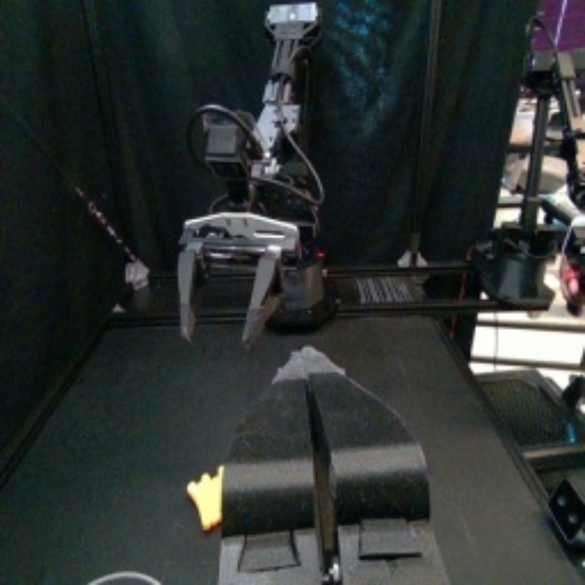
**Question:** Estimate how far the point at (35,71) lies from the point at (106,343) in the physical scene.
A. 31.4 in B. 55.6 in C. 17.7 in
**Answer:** C

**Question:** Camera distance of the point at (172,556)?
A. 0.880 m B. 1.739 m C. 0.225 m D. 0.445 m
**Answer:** D

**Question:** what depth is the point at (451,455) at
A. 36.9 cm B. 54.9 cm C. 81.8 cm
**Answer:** B

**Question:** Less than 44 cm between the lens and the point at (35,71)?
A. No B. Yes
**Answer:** A

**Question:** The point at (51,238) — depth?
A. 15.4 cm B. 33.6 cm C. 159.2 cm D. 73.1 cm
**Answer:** D

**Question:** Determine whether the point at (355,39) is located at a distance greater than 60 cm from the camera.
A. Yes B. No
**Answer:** A

